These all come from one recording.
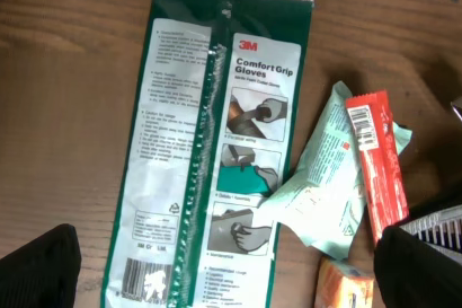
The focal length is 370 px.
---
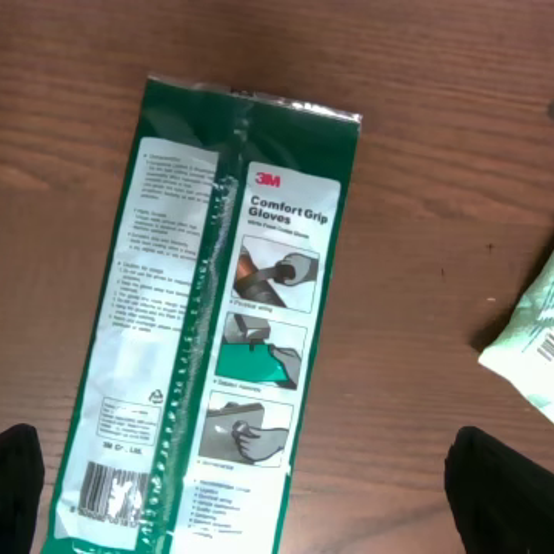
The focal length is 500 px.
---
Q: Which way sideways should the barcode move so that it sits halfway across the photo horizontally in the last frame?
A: right
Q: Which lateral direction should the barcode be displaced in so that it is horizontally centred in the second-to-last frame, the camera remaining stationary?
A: right
